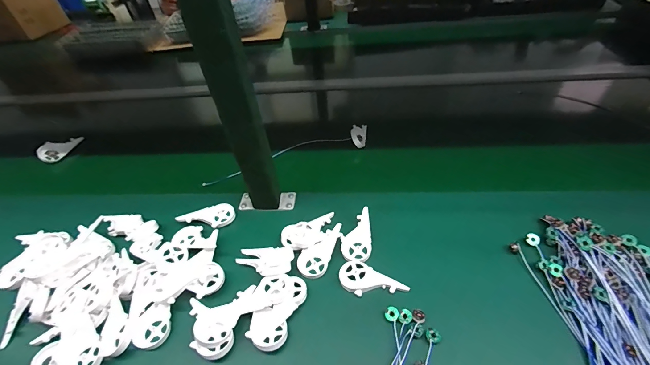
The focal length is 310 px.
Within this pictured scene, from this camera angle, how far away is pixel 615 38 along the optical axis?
110.1cm

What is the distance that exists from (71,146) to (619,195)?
44.19 inches

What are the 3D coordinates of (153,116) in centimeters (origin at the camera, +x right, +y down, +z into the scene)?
(-86.2, -33.1, 153.8)

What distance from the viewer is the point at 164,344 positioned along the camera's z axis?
0.40m

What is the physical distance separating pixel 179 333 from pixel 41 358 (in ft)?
0.53

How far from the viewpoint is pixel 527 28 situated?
1.18 metres

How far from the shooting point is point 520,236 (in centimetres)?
46.4

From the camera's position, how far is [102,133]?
155.1 cm

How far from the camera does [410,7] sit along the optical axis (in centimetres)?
113.1

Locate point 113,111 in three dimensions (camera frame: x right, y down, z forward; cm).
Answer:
(-105.4, -35.1, 152.2)

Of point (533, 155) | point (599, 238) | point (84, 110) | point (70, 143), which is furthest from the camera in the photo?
point (84, 110)

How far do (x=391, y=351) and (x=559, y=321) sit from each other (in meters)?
0.21

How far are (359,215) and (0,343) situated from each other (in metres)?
0.52

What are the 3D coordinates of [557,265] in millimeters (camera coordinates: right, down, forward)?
(317, 114, 418)

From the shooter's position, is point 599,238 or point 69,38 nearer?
point 599,238

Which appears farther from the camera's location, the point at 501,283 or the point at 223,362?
the point at 501,283

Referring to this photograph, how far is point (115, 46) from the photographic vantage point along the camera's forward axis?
1.14m

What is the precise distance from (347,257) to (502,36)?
122.0cm

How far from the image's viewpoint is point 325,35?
122.0cm

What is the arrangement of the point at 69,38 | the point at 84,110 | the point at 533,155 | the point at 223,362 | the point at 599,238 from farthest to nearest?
the point at 84,110 → the point at 69,38 → the point at 533,155 → the point at 599,238 → the point at 223,362

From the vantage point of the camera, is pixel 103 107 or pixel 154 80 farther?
pixel 103 107

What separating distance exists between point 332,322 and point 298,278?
0.07 metres

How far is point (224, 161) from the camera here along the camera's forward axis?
67.3cm
